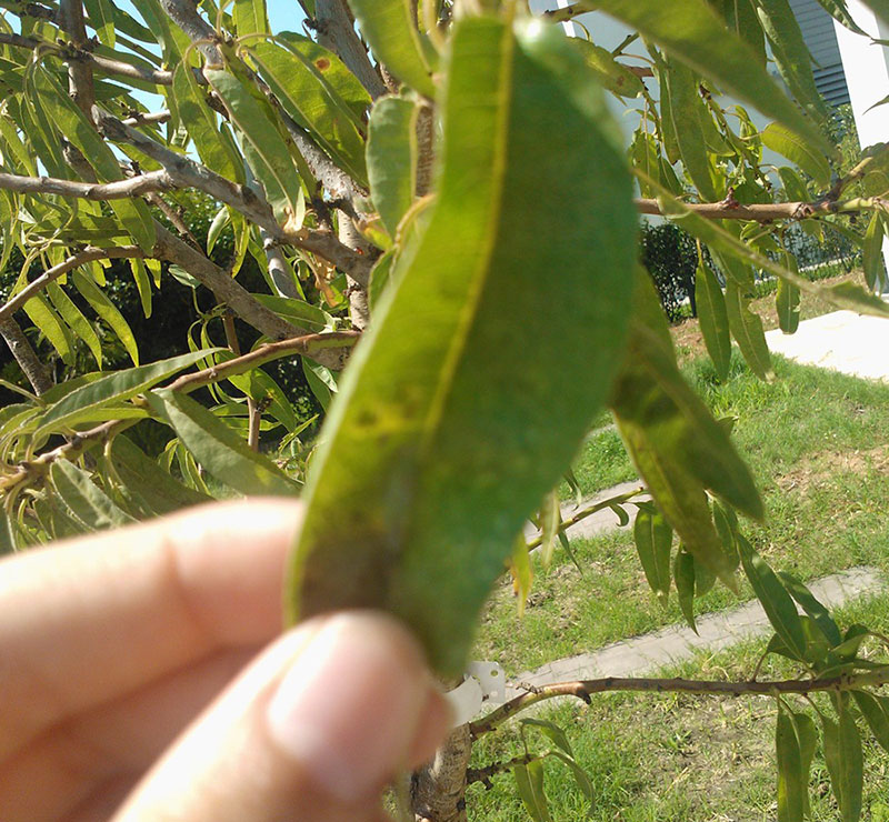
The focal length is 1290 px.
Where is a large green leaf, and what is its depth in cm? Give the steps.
Location: (467, 338)
Endpoints: (391, 609), (569, 44)
Span in pixels = sqrt((569 - 391)^2 + (609 - 44)^2) = 592 px
Actual span ≈ 6.5 cm
Depth = focal length * actual span / span in pixels = 1290 * 6.5 / 592 = 14.2 cm
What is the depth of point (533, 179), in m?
0.14
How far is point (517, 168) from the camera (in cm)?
14.1
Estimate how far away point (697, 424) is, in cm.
18.1
